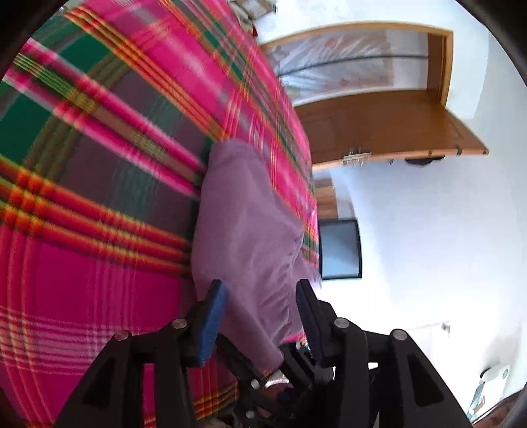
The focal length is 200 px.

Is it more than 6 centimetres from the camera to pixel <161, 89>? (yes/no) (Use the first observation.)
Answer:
yes
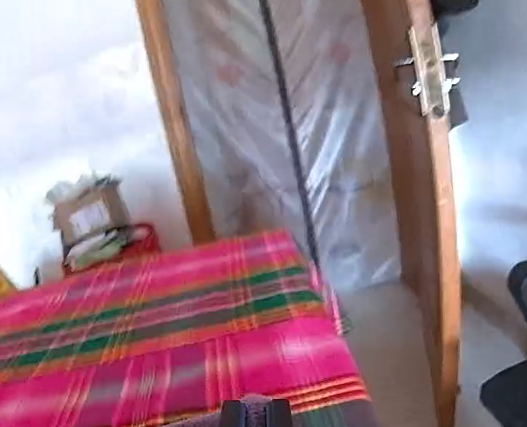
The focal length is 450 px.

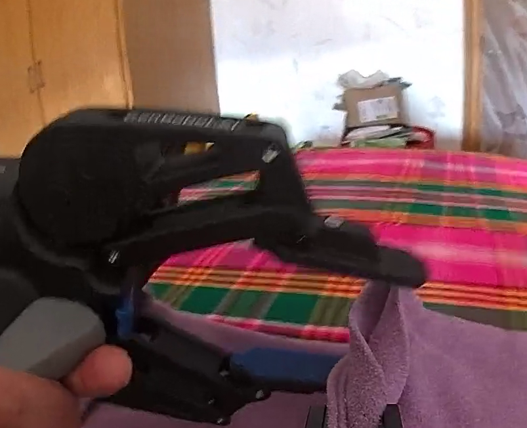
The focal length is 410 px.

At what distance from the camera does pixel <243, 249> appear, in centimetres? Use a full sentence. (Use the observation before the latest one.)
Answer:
In camera coordinates, pixel <243, 249> has a depth of 65.0 centimetres.
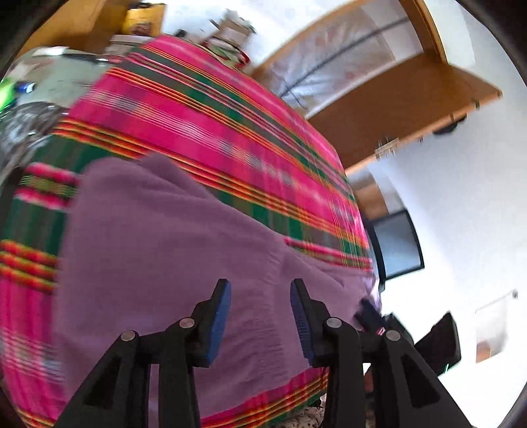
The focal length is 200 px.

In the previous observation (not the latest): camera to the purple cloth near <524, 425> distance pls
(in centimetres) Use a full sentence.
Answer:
The estimated depth of the purple cloth near <524, 425> from the camera is 13.7 centimetres.
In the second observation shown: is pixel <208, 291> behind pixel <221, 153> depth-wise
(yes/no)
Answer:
no
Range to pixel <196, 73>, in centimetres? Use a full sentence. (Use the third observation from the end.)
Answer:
The estimated depth of pixel <196, 73> from the camera is 170.4 centimetres.
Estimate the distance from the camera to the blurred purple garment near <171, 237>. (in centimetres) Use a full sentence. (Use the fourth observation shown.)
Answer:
Looking through the camera, the blurred purple garment near <171, 237> is about 15.0 centimetres away.
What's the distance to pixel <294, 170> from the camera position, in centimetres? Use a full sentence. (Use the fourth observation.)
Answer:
From the lens, pixel <294, 170> is about 40.0 centimetres away.
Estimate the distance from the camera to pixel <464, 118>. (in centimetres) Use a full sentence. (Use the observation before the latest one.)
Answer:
Relative to the camera, pixel <464, 118> sits at a depth of 132.7 centimetres.
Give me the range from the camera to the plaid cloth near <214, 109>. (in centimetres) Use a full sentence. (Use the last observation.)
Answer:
The depth of the plaid cloth near <214, 109> is 28.8 centimetres.
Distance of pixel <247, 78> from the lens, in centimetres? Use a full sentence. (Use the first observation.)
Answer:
The distance between the lens and pixel <247, 78> is 30.1 centimetres.
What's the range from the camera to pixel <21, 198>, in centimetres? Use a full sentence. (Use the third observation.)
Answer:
The distance between the lens and pixel <21, 198> is 11.1 centimetres.
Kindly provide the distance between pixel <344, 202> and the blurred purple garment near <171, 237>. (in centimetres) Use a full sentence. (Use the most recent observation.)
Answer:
The distance from pixel <344, 202> to the blurred purple garment near <171, 237> is 51.9 centimetres.
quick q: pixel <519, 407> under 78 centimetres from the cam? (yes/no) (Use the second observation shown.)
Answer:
yes
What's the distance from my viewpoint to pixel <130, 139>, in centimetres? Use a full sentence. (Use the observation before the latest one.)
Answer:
Looking through the camera, pixel <130, 139> is about 11.1 centimetres away.
